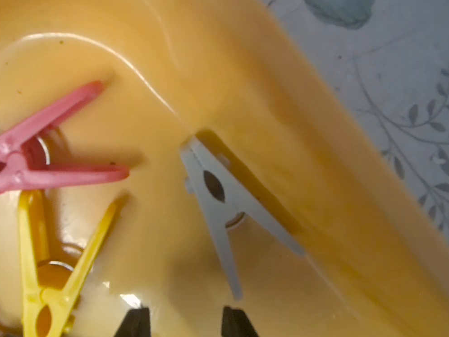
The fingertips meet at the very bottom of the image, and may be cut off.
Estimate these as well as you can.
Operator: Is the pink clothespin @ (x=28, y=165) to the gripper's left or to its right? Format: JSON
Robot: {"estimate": "left"}
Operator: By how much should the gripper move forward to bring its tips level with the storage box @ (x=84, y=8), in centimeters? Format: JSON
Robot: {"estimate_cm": 4.4}
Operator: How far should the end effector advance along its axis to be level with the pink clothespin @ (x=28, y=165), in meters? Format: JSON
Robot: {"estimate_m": 0.019}
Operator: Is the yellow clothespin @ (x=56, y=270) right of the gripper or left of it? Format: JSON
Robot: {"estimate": "left"}
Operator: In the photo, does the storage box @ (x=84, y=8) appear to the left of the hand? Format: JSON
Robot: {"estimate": true}
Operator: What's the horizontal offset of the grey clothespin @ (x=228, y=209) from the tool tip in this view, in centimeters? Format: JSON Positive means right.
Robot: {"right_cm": 1.4}
